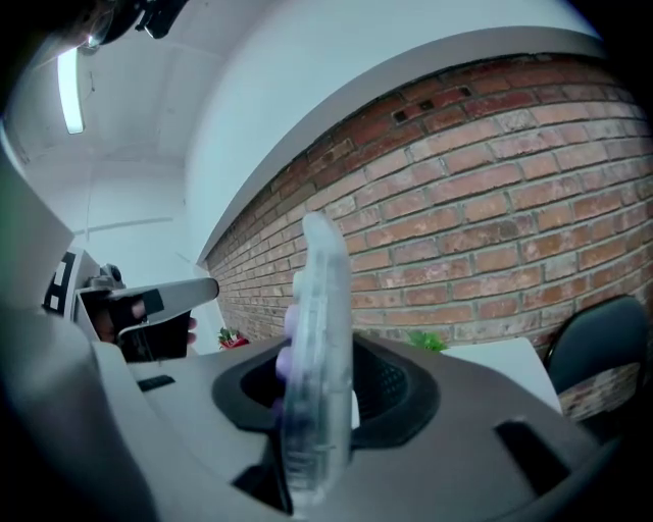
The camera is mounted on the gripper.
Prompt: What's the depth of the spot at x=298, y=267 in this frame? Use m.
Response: 0.609 metres.

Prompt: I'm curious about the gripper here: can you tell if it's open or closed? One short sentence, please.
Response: I can't tell for sure whether the gripper is open or closed from this view.

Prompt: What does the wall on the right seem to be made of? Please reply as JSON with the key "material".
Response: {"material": "brick"}

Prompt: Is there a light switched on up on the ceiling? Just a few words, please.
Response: Yes, at the upper left.

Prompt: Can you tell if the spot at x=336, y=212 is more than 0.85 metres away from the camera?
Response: No.

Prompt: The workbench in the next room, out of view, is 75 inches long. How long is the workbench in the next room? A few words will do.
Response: 75 inches long.

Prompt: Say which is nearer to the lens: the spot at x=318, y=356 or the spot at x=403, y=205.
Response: The spot at x=318, y=356.

